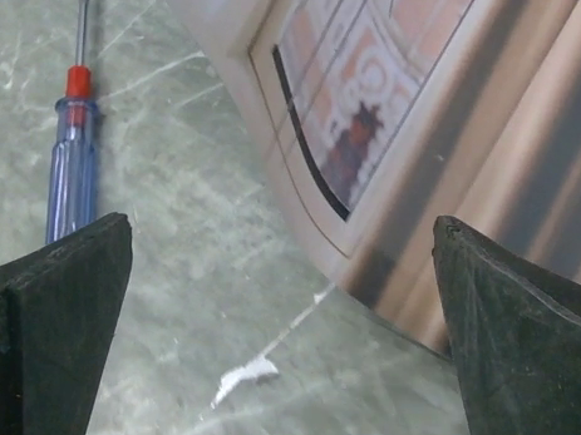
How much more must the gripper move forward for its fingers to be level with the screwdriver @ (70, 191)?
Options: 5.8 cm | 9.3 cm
9.3 cm
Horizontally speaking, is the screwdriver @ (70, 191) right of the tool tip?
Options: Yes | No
No
